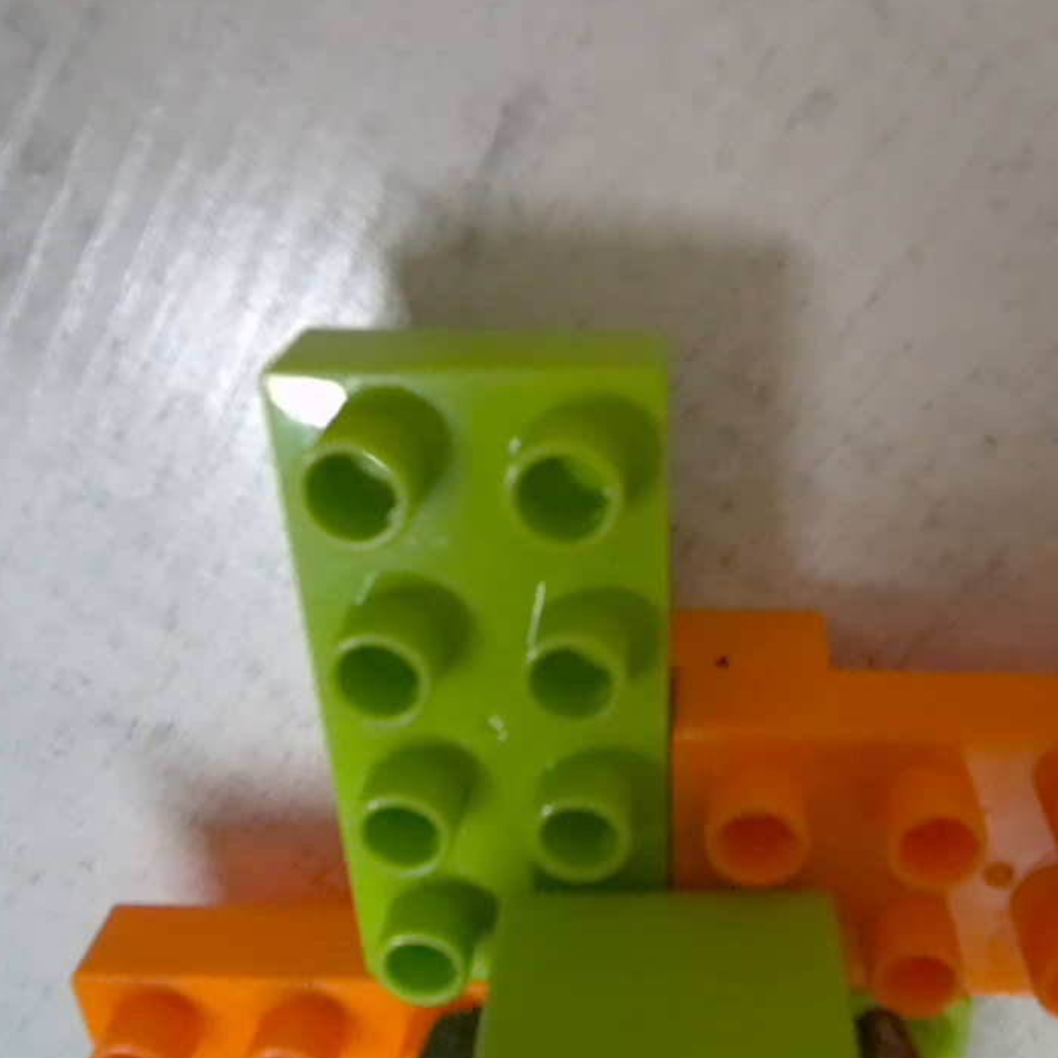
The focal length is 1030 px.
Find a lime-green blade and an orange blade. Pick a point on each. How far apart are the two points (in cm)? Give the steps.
Lime-green blade: at (479, 638), depth ≈ 8.9 cm
Orange blade: at (1020, 828), depth ≈ 10.0 cm
Difference across the image ≈ 5.4 cm
Depth difference = 10.0 - 8.9 = 1.1 cm
Straight-line distance = sqrt(difference across the image^2 + depth difference^2) = sqrt(5.4^2 + 1.1^2) = 5.5 cm
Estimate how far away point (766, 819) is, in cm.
9.9
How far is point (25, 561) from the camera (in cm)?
11.0
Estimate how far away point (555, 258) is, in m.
0.10
